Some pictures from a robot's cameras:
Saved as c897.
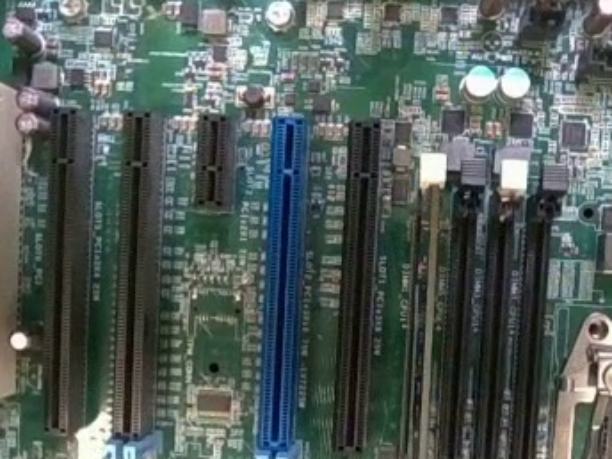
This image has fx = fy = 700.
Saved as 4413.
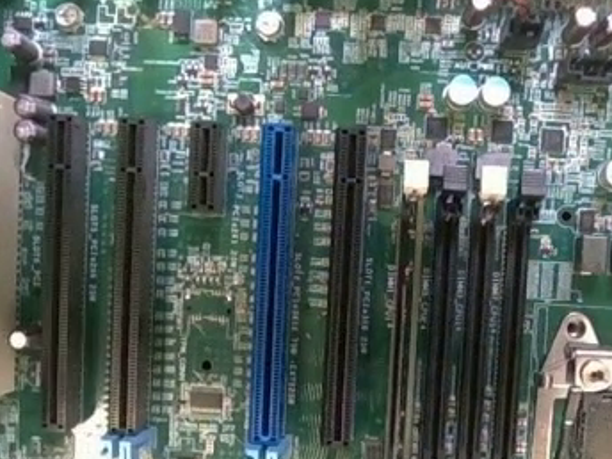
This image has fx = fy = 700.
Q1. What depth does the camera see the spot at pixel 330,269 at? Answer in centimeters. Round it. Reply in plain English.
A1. Maybe 20 centimetres.

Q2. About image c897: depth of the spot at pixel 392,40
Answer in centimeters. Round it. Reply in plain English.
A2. The spot at pixel 392,40 sits about 20 centimetres away.

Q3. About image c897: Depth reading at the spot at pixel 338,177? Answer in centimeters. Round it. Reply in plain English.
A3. It's roughly 20 centimetres from the lens.

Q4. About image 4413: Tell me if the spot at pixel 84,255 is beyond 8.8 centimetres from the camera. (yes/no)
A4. Yes

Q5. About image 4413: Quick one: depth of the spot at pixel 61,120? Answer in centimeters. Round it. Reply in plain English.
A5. 20 centimetres.

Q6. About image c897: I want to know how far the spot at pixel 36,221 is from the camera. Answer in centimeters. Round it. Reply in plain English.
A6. Maybe 20 centimetres.

